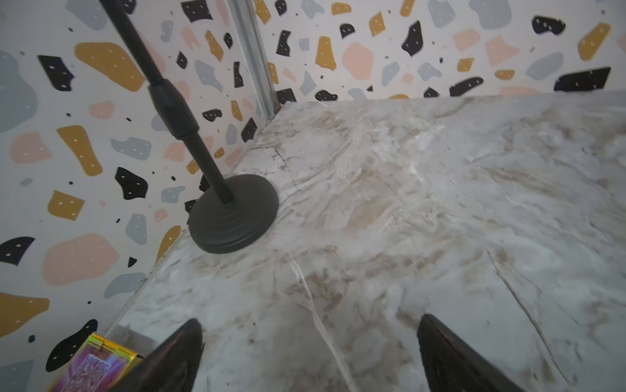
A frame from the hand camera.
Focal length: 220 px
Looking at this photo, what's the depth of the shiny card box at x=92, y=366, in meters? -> 0.178 meters
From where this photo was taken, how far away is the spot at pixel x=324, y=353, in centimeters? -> 17.1 centimeters
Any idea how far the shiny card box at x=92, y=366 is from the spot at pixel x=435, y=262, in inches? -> 11.8 inches
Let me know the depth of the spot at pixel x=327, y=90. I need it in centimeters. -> 46.3 centimeters
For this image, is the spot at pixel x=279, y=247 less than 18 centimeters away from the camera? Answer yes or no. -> no
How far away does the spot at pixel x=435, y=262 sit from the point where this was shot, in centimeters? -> 20.0 centimeters
